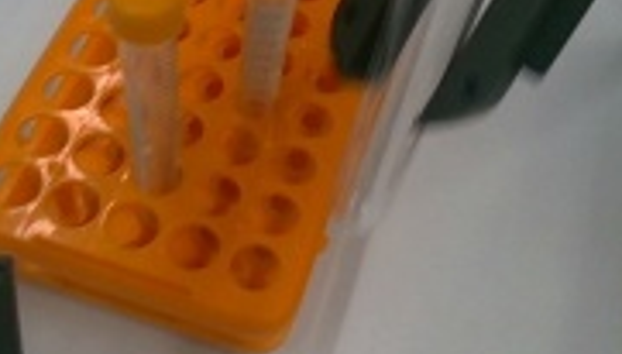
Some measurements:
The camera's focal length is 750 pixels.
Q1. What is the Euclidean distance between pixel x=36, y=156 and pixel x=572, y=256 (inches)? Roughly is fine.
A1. around 9 inches

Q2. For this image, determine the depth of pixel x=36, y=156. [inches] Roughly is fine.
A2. around 11 inches

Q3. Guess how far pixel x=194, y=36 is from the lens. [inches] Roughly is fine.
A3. around 12 inches

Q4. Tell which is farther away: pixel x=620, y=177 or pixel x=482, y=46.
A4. pixel x=620, y=177

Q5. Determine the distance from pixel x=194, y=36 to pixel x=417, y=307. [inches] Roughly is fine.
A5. around 6 inches

